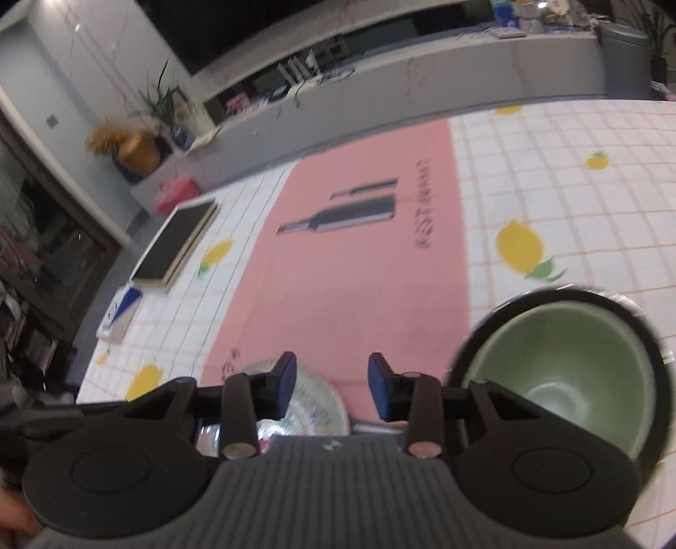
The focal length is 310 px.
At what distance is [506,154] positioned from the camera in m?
0.348

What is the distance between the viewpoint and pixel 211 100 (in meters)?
1.669

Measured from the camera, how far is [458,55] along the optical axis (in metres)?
1.020

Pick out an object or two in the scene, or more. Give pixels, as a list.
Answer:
- dark bowl (651, 338)

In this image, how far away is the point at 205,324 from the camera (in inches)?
16.03

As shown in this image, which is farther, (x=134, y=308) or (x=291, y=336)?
(x=134, y=308)

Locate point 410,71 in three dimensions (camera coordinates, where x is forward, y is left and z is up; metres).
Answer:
(1.143, -0.344, 0.945)

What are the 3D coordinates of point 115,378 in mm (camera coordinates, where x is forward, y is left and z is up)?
(444, 383, -164)

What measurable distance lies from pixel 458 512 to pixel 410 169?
43.1cm

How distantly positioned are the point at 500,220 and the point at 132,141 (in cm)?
235.9

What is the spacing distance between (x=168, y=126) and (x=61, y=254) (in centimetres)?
158.5

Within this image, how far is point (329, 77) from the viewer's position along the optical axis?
1.299 m

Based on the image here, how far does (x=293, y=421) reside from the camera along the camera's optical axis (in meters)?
0.260

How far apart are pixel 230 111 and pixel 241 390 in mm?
2077

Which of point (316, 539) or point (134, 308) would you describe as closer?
point (316, 539)

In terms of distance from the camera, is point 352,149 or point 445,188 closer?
point 445,188

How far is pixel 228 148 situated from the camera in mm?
1657

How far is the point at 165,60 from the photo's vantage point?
4.503 ft
